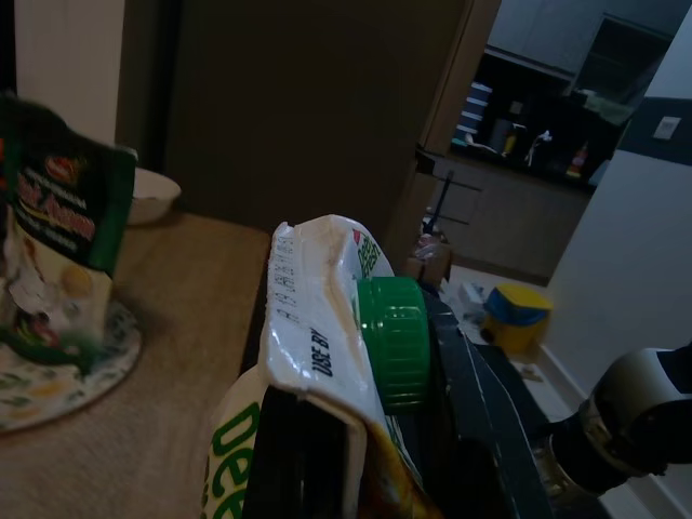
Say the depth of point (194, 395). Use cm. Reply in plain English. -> I'd estimate 33.2 cm.
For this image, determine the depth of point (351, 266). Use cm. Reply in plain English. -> The camera is 9.0 cm from point (351, 266).
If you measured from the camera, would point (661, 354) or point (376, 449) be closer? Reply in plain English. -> I'd say point (376, 449).
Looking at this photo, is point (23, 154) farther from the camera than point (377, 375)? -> yep
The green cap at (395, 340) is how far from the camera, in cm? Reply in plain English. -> 7.7 cm.
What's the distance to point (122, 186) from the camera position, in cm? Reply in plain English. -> 27.2 cm from the camera.
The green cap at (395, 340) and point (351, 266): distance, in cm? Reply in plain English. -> ~2.0 cm
